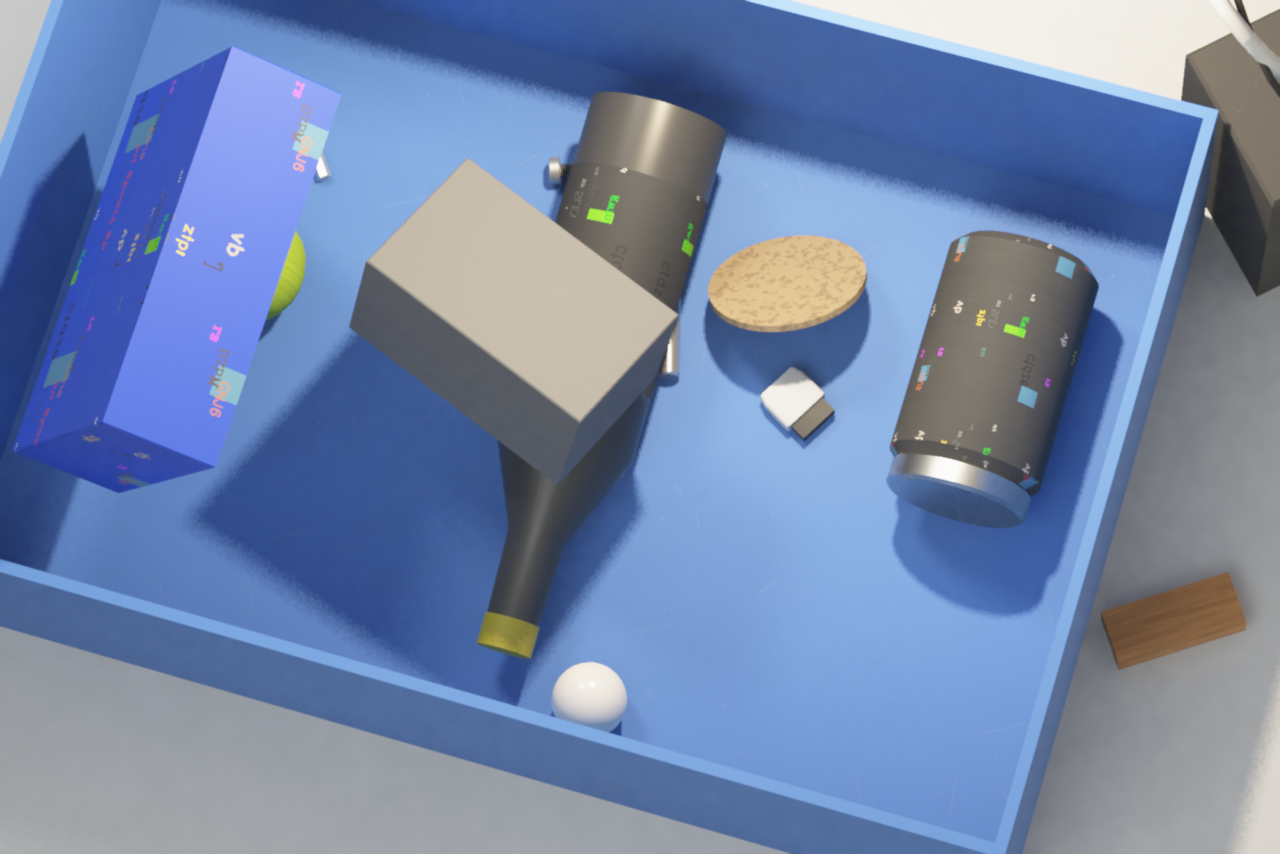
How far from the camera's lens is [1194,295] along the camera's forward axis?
2.44m

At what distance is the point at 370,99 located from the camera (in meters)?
2.50

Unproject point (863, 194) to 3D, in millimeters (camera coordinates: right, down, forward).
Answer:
(122, -127, 2466)

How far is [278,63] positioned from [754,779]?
1.791 feet

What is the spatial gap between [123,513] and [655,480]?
0.29m

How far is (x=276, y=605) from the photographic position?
2430mm

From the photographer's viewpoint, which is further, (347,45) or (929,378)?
(347,45)

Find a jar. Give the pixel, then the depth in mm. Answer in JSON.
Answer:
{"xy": [991, 378], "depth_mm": 2347}

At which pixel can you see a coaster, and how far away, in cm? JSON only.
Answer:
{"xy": [787, 283], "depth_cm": 242.2}

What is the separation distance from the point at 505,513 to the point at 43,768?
283 millimetres

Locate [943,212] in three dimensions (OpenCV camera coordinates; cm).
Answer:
(16.6, -11.7, 245.9)

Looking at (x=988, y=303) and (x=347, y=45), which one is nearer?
(x=988, y=303)

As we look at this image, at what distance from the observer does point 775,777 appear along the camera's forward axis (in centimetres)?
238.3

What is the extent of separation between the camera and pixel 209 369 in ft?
7.39

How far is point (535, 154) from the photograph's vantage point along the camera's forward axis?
2487 mm

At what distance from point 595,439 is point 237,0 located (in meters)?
0.37

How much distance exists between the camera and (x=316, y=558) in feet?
7.99

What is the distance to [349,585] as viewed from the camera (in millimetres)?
2430
